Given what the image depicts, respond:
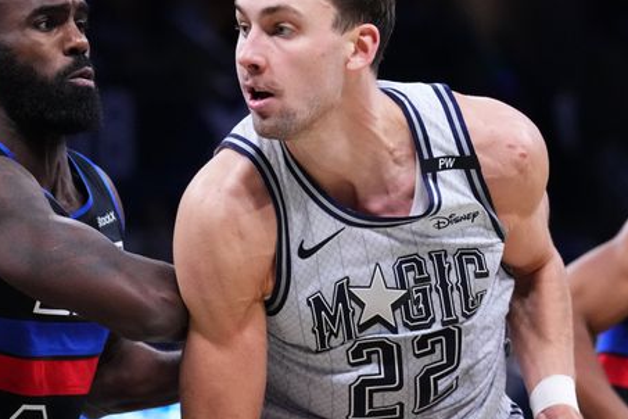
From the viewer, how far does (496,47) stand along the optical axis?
67.2 feet

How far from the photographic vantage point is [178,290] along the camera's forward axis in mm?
3616

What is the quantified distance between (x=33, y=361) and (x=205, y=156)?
14.5 meters

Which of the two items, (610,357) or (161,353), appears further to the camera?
(610,357)

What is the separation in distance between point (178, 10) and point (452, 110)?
1638cm

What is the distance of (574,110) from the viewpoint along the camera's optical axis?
64.0 feet

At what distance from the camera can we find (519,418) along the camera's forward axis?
4194 millimetres

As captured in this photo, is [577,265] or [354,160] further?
[577,265]

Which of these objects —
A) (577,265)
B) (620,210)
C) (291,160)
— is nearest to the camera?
(291,160)

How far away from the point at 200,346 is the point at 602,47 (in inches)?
661

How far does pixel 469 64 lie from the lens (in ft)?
62.6

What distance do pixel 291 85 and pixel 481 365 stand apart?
93cm

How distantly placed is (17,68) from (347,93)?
845 mm

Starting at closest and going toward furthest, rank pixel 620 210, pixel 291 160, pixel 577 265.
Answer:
pixel 291 160
pixel 577 265
pixel 620 210

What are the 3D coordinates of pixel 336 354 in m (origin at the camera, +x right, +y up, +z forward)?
(0.05, -0.35, 3.76)

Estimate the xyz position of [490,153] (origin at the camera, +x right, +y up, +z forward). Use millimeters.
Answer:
(440, 140, 3862)

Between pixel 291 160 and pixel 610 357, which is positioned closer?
pixel 291 160

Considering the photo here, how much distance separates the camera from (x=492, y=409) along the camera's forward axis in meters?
4.07

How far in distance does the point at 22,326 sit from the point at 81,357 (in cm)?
21

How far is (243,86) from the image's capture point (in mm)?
3664

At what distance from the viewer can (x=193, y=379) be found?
362cm

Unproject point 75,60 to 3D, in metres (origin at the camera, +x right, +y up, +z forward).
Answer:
(-0.61, 0.38, 3.98)

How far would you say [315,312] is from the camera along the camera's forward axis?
3706mm
